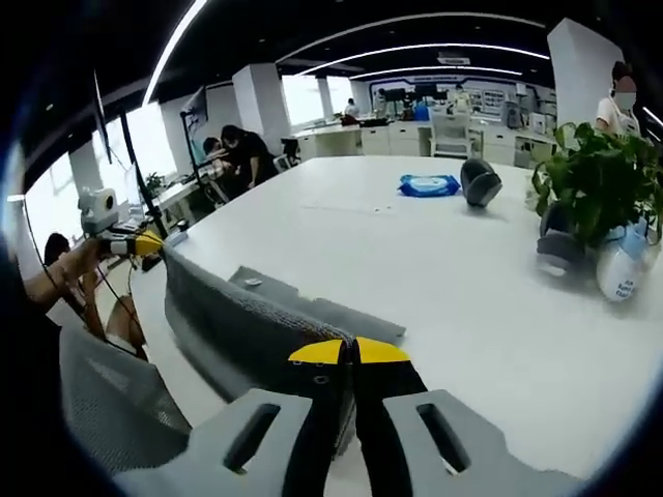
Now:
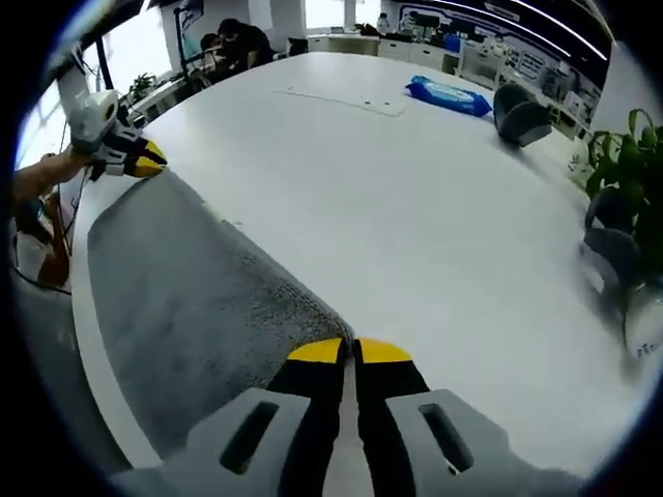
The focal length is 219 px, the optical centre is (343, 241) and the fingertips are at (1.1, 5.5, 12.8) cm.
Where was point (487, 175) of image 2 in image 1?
[462, 238]
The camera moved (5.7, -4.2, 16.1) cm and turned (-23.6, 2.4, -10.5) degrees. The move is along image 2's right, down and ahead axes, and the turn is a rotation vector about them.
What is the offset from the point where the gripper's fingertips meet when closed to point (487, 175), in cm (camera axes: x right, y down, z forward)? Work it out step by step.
In image 1: (462, 238)
Lens distortion: too large to triangulate
Depth: about 21.7 cm
Right of the camera: about 17.6 cm
Down from the camera: about -8.0 cm
Offset = (right, down, depth) - fingertips = (17.6, -8.0, 21.7) - (1.1, 5.5, 12.8) = (16.5, -13.5, 8.9) cm
Between the fingers? no
